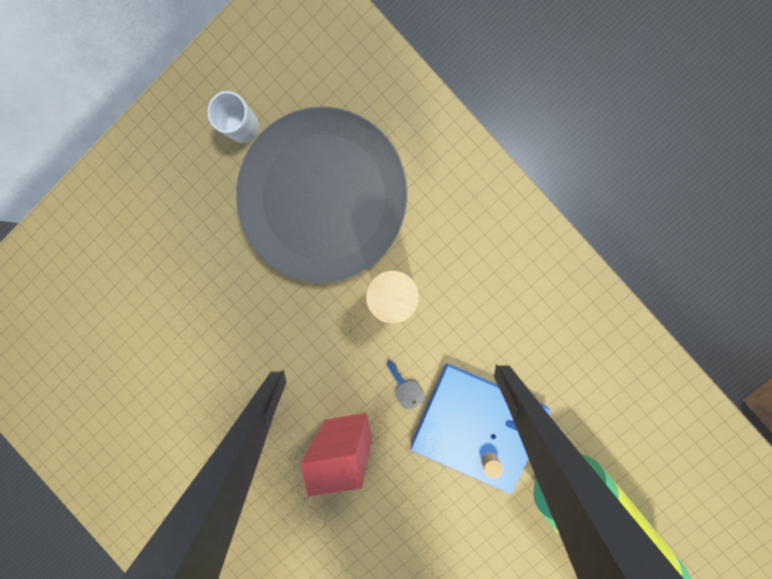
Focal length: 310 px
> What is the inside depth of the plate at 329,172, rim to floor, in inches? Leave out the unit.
0.4
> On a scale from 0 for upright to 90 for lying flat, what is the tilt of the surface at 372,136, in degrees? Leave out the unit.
62
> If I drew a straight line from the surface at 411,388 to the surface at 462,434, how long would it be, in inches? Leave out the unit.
2.4
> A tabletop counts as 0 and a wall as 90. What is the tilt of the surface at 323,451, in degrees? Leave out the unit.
90
